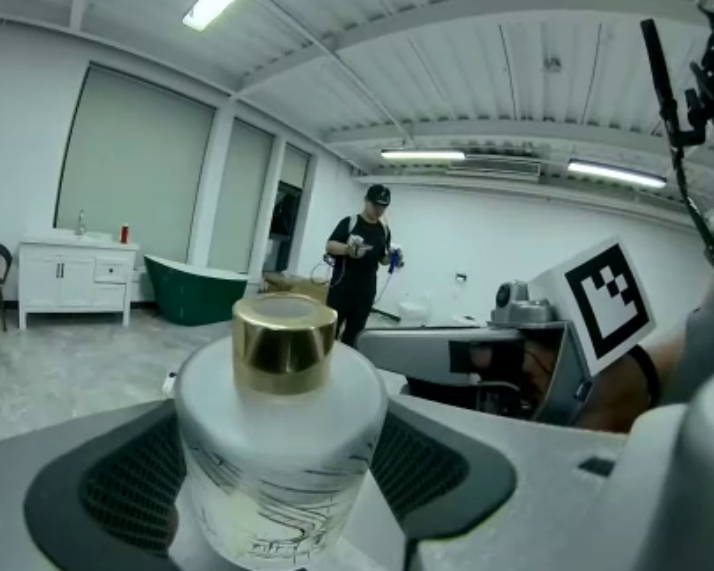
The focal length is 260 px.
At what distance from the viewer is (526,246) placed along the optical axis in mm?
4189

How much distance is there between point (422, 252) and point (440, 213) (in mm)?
762

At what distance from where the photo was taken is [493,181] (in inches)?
156.61

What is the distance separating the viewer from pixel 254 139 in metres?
3.232

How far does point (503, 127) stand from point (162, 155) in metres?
3.944

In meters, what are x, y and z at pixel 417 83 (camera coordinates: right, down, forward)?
(0.741, -2.071, 2.432)

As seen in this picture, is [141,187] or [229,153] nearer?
[141,187]

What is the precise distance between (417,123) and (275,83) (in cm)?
188.4

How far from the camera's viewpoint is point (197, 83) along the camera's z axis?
227.8 cm

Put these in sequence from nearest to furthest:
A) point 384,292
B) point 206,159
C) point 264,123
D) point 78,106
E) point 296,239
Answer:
point 78,106, point 206,159, point 264,123, point 296,239, point 384,292

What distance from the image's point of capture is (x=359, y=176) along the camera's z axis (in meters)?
5.184

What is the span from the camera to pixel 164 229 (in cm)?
252.0

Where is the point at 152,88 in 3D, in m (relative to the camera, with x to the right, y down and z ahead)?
(-2.101, -2.217, 1.900)

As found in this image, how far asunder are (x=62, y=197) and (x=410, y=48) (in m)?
3.554

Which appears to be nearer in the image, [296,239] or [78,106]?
[78,106]

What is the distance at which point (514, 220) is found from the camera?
426.1 centimetres

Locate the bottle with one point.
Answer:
(282,443)

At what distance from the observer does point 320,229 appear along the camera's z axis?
15.612 feet
